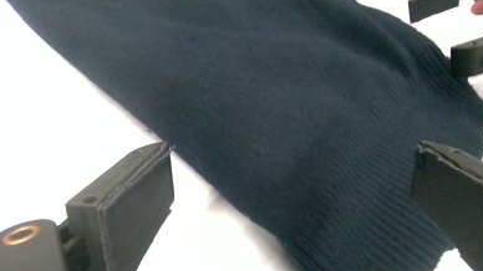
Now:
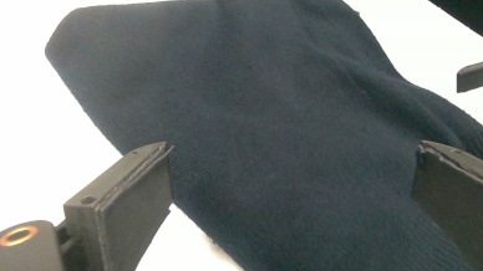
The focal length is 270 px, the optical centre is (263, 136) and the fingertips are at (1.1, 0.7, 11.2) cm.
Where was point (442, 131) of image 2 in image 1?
[393, 46]
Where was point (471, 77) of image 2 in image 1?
[422, 4]
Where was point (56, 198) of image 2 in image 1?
out of view
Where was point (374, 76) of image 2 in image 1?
out of view
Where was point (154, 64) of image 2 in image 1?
out of view
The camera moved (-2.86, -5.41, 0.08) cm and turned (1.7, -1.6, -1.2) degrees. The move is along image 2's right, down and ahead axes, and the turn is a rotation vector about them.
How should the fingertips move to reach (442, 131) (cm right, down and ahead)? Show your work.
Same point in image 1: (393, 46)
Lens distortion: small
Without the rotation = (393, 46) rotated by (-1.7, 1.6, 1.2) degrees = (403, 56)
Shift in y = 56 - 131 = -75 px
Pixels from centre = 56 - 136 = -80 px
Depth = (focal length * move down - pixels from centre * move ahead) / shift = (270 * (-5.41) - (-80) * 0.08) / (-75) = (-1460.7 - (-6.4)) / (-75) = -1454.3 / (-75) = 19.4 cm
Right of the camera = (x - centre x) * depth / focal length = (442 - 263) * 19.4 / 270 = 12.9 cm
Down from the camera = (y - centre y) * depth / focal length = (131 - 136) * 19.4 / 270 = -0.4 cm
From the fingertips = (right, down, depth) - fingertips = (12.9, -0.4, 19.4) - (1.1, 0.7, 11.2) = (11.8, -1.1, 8.2) cm
Is that point where the fingertips would close? no
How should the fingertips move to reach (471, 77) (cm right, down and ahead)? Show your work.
Same point in image 1: (422, 4)
Lens distortion: small
Without the rotation = (422, 4) rotated by (-1.7, 1.6, 1.2) degrees = (433, 15)
Shift in y = 15 - 77 = -62 px
Pixels from centre = 15 - 136 = -121 px
Depth = (focal length * move down - pixels from centre * move ahead) / shift = (270 * (-5.41) - (-121) * 0.08) / (-62) = (-1460.7 - (-9.68)) / (-62) = -1451.02 / (-62) = 23.4 cm
Right of the camera ≈ 18.2 cm
Down from the camera ≈ -5.1 cm
From the fingertips = (right, down, depth) - fingertips = (18.2, -5.1, 23.4) - (1.1, 0.7, 11.2) = (17.1, -5.8, 12.2) cm
Is that point where the fingertips would close? no
